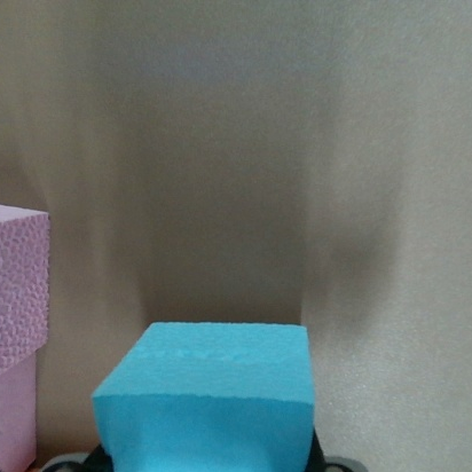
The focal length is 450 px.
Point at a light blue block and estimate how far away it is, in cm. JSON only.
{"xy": [204, 409], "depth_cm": 11.3}
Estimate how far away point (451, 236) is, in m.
0.164
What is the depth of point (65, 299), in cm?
19.3
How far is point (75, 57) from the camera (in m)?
0.168
